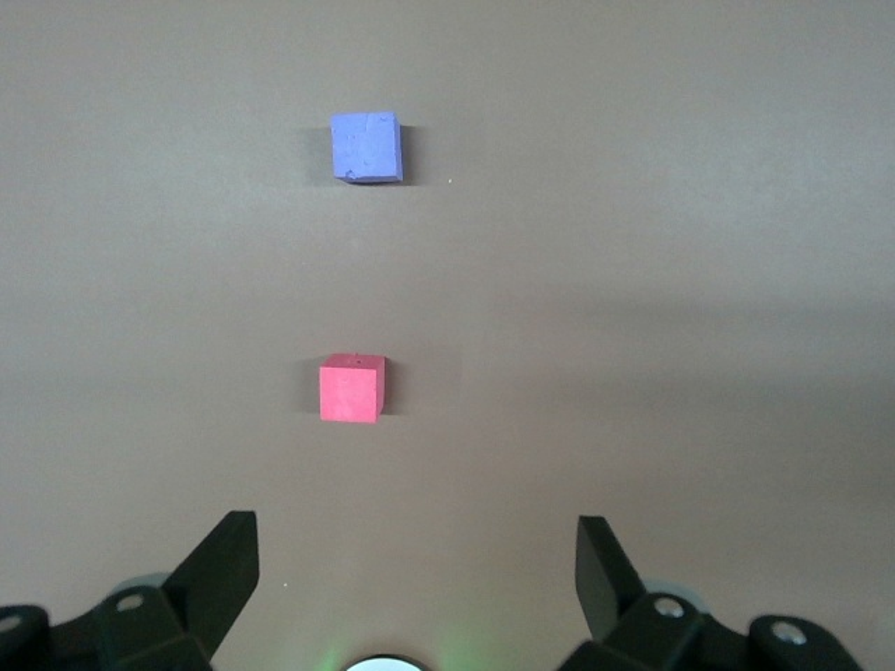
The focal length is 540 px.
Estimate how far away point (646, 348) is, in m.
0.612
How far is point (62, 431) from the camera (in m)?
0.644
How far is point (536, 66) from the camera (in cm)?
55.4
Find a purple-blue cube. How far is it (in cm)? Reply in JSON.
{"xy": [367, 147], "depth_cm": 52.1}
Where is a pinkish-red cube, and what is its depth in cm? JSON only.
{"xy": [351, 387], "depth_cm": 56.8}
